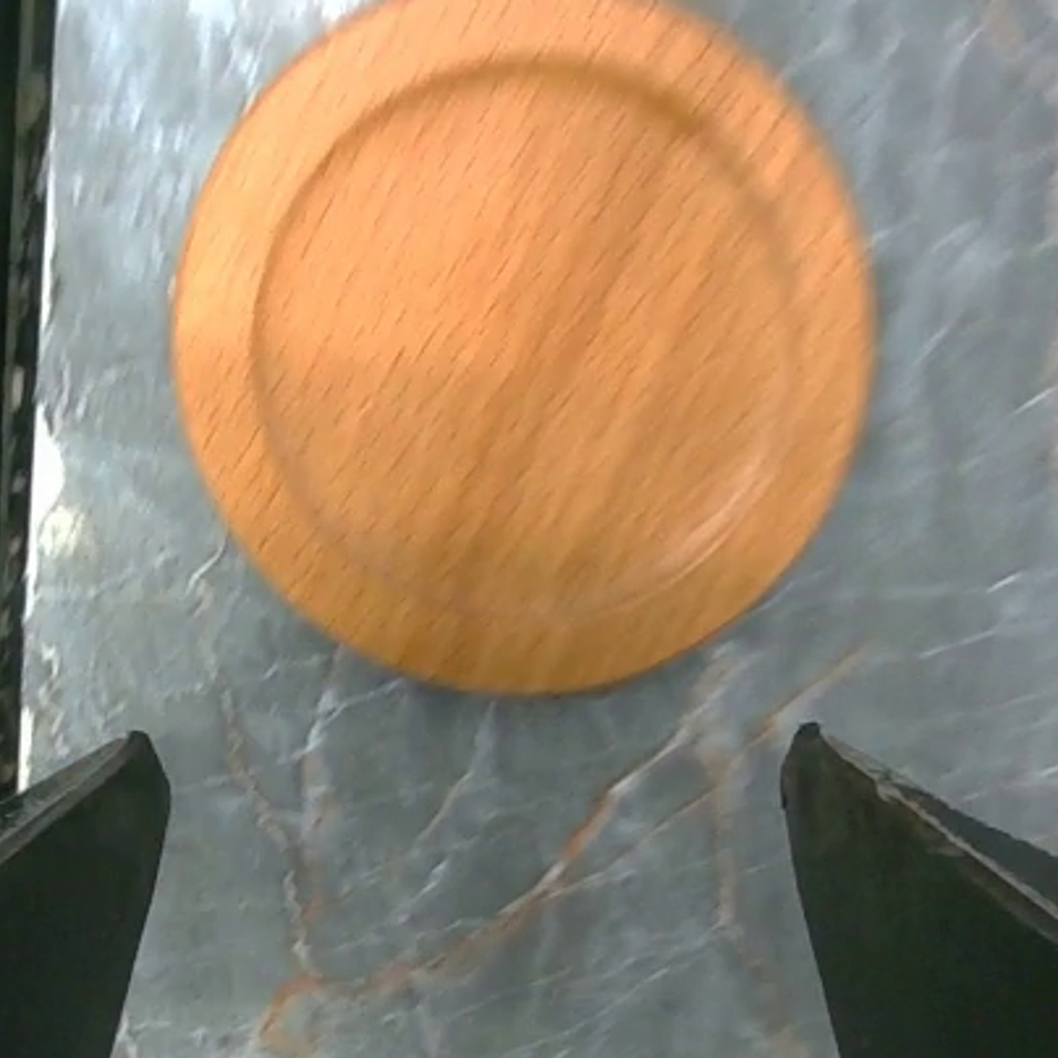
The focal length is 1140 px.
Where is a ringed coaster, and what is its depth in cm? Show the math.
Position in the image: (525, 307)
Edge pixels: (174, 346), (870, 346)
Size in the image = 870 − 174 = 696 px
Real size ≈ 8.9 cm
Distance = focal length × real size / size in the image = 1140 × 8.9 / 696 = 14.6 cm
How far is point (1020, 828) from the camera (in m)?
0.177
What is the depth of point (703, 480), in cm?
15.1
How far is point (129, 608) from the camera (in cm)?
15.4
